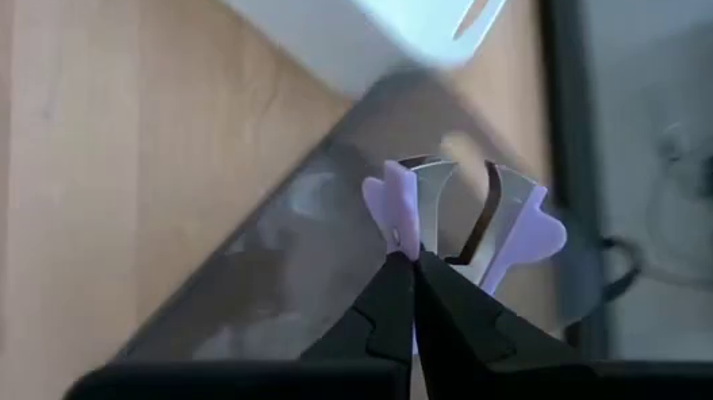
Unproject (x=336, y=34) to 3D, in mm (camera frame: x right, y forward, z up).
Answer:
(-9, 187, 71)

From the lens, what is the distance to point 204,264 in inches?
8.08

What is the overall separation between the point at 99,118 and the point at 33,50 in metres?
0.037

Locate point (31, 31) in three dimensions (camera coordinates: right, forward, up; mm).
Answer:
(-137, 186, 71)

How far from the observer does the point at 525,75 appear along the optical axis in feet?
0.979

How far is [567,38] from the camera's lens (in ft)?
0.972

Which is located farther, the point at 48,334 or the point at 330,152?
the point at 330,152

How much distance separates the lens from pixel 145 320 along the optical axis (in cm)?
19.3

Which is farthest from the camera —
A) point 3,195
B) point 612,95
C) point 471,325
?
point 612,95

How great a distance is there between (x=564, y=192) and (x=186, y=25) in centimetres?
24.9

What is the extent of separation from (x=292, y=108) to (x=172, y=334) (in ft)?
0.402

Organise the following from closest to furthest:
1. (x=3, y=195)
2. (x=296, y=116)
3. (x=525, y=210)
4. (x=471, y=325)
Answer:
(x=471, y=325) → (x=525, y=210) → (x=3, y=195) → (x=296, y=116)

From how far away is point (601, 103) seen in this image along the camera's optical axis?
157.2cm

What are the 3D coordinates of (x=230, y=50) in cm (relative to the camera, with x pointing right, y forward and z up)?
(-6.3, 21.9, 7.5)

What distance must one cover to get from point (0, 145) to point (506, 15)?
294 millimetres

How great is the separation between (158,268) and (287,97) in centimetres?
10.4

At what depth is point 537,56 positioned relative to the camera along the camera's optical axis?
0.305 metres

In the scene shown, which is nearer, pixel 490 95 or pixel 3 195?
pixel 3 195

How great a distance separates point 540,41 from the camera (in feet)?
1.005

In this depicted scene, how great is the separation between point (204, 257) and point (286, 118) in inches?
3.15

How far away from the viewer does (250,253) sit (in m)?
0.214

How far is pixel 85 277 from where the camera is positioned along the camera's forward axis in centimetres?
18.6

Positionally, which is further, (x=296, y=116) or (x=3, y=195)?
(x=296, y=116)
